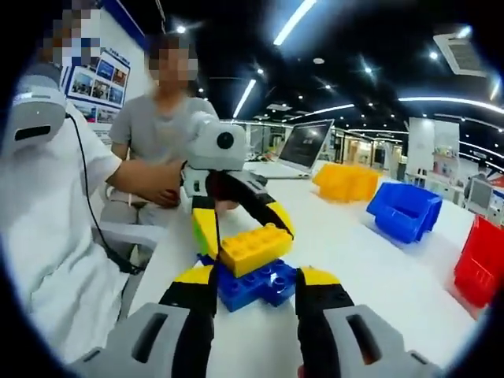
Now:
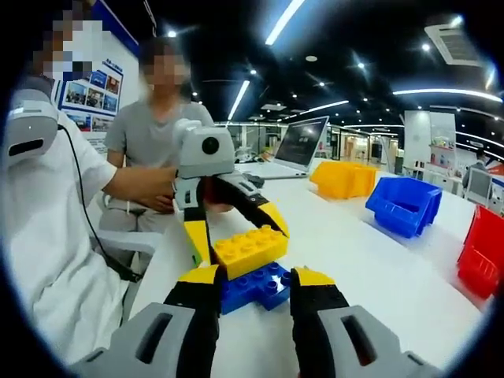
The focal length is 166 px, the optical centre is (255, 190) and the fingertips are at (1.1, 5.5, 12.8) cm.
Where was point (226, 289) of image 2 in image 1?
[233, 286]
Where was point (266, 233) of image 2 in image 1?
[271, 231]
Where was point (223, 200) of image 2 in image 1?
[229, 197]
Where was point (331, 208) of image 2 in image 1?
[332, 210]
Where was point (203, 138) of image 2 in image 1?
[219, 132]
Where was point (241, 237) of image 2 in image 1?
[246, 234]
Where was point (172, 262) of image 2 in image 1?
[174, 257]
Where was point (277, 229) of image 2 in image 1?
[282, 227]
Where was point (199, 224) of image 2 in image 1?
[210, 215]
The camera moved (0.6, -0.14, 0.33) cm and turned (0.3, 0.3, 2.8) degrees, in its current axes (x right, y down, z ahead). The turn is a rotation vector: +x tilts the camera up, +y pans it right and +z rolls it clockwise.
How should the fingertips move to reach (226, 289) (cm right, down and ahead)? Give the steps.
Match in image 1: (233, 286)
Lens distortion: large, but it has little effect on this depth
With the camera's turn undone = (233, 286) rotated by (-0.3, -0.3, -2.8) degrees = (237, 288)
Disparity in x = 237 - 226 = 11 px
Pixels from centre = 237 - 255 = -18 px
Depth = (focal length * move right - pixels from centre * move ahead) / disparity = (166 * 0.6 - (-18) * 0.33) / 11 = (99.6 - (-5.94)) / 11 = 105.54 / 11 = 9.6 cm
Right of the camera: about -2.0 cm
Down from the camera: about 6.6 cm
Offset = (right, down, depth) - fingertips = (-2.0, 6.6, 9.6) - (1.1, 5.5, 12.8) = (-3.1, 1.1, -3.2) cm
Would the fingertips close on that exact spot? maybe
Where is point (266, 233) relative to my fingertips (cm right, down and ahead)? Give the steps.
Match in image 1: (271, 231)
Lens distortion: small
With the camera's turn undone = (271, 231) rotated by (-0.3, -0.3, -2.8) degrees = (272, 231)
Disparity in x = 272 - 266 = 6 px, too small to triangulate
Depth by eye: about 14.4 cm
Right of the camera = (x - centre x) * depth / focal length = (266 - 255) * 14.4 / 166 = 1.0 cm
Down from the camera = (y - centre y) * depth / focal length = (233 - 190) * 14.4 / 166 = 3.7 cm
Offset = (right, down, depth) - fingertips = (1.0, 3.7, 14.4) - (1.1, 5.5, 12.8) = (-0.1, -1.8, 1.6) cm
Would the fingertips close on that exact spot? no
